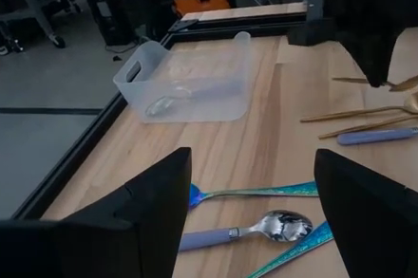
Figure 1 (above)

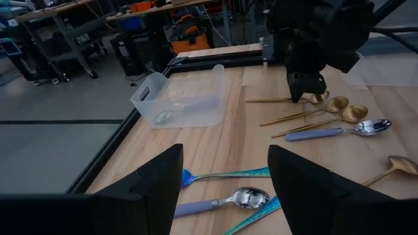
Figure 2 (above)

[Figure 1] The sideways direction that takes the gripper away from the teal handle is left.
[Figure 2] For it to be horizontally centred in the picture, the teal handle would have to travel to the left.
